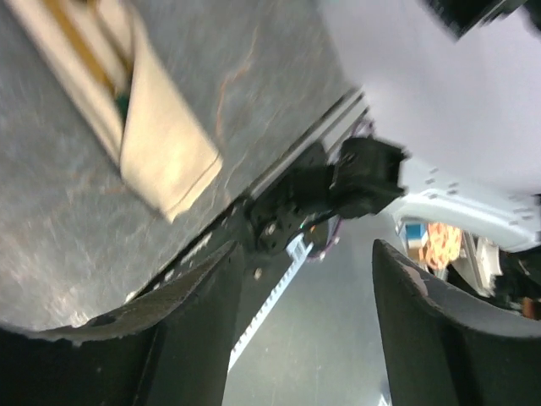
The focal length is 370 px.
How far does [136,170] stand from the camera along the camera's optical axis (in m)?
0.31

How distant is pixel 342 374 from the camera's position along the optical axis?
1.806ft

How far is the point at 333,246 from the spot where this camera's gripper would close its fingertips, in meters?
0.43

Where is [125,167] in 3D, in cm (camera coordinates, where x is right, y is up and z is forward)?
(-11.6, 2.8, 30.8)

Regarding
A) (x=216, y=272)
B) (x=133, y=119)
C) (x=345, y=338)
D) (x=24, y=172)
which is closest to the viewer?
(x=216, y=272)

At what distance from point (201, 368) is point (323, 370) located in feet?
1.55

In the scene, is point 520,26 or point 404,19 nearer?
point 520,26

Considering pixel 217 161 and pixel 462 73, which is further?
pixel 462 73

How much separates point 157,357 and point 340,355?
53.9cm

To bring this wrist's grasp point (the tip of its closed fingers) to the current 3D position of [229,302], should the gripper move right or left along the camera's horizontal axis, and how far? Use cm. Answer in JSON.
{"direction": "left", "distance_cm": 2.8}

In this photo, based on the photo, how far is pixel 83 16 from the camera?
291 millimetres

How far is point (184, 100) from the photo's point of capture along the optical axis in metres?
0.38

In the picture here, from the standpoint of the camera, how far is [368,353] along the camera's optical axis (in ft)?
2.04

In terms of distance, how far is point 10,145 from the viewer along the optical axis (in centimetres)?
26.6

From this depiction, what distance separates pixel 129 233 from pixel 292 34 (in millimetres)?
374

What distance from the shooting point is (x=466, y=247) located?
4.041 ft

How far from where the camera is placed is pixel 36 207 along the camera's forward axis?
273 mm

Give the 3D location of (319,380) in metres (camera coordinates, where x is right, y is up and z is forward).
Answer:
(0.068, -0.248, 0.503)

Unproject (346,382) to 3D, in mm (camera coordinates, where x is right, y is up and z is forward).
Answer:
(117, -279, 554)

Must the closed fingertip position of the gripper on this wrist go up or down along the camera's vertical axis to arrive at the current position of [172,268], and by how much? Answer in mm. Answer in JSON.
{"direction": "down", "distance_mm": 42}

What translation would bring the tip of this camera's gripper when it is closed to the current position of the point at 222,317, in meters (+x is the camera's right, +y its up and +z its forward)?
(-0.029, -0.016, -0.034)

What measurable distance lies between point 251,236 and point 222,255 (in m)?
0.30

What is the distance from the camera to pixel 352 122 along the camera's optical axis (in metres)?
0.65

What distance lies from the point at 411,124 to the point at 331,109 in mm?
190

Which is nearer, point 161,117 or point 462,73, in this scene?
point 161,117

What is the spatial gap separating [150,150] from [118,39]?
91 mm

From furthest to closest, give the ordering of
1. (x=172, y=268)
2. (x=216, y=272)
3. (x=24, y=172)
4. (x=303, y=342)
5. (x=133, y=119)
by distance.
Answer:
(x=303, y=342) > (x=172, y=268) > (x=133, y=119) > (x=24, y=172) > (x=216, y=272)
